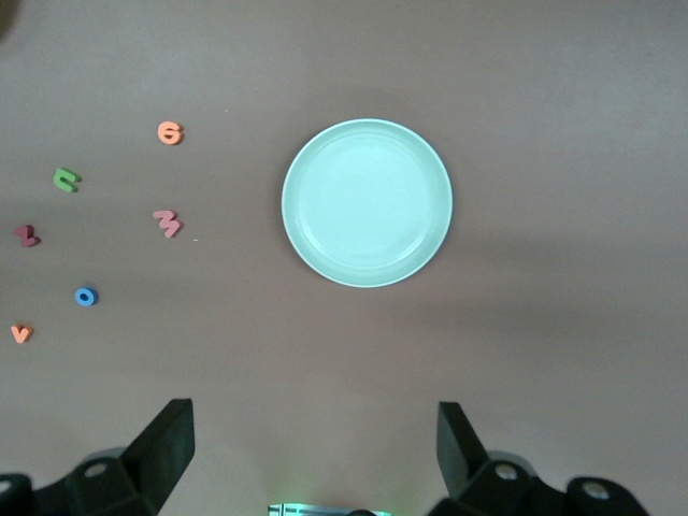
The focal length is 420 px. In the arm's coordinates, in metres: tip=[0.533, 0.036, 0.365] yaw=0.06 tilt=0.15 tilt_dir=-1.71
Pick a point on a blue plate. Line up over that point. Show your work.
Blue plate: at (367, 194)
Spot straight below the gripper: (343, 231)
Error right in the picture ≈ 0.029 m
Error up in the picture ≈ 0.045 m
Picture right, in the arm's axes = (cos(yaw), sin(yaw)) = (cos(0.06), sin(0.06)) = (0.998, 0.060)
Picture up, in the arm's axes = (-sin(yaw), cos(yaw)) = (-0.060, 0.998)
Move = error right × picture right + error up × picture up = 0.029 × (0.998, 0.060) + 0.045 × (-0.060, 0.998) = (0.026, 0.047) m
Target = tip + move = (0.533, 0.036) + (0.026, 0.047) = (0.559, 0.083) m
Length of the move = √(0.026² + 0.047²) = 0.054 m
Already lined up (within 0.02 m)? 0.054 ≥ 0.02, so no
